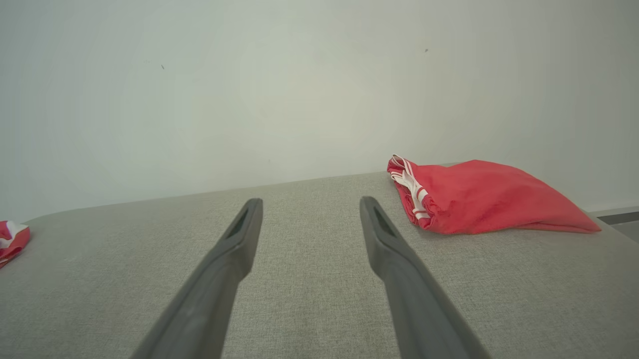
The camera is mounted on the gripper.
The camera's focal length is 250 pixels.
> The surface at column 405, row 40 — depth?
around 498 millimeters
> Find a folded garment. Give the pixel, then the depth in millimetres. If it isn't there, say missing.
column 479, row 199, 285 millimeters
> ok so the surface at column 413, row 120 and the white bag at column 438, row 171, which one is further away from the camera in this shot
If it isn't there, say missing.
missing
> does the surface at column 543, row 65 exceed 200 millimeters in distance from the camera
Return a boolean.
true
